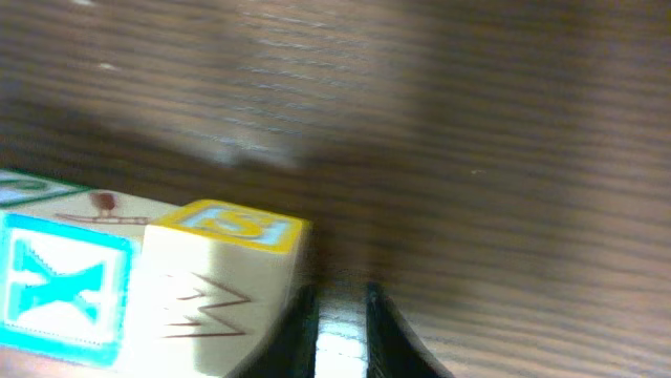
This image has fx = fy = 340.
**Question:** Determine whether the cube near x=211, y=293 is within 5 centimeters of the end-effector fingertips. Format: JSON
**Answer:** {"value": true}

